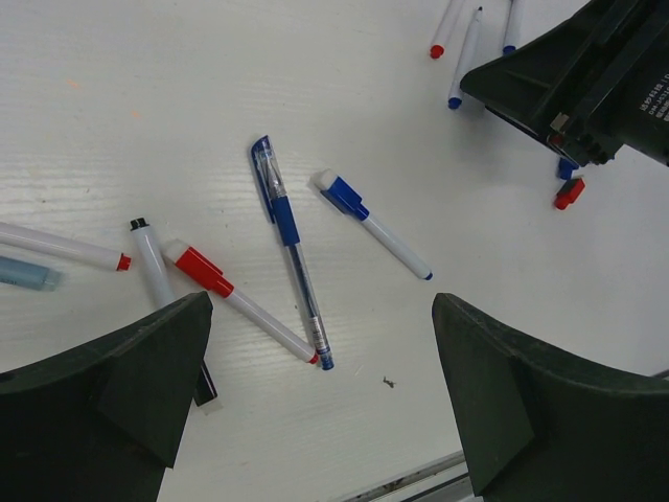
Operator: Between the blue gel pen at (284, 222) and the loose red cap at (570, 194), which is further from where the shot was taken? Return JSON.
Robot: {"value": "loose red cap"}
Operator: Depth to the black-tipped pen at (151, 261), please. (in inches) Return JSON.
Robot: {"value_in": 8.2}
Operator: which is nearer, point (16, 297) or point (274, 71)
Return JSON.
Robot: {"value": "point (16, 297)"}
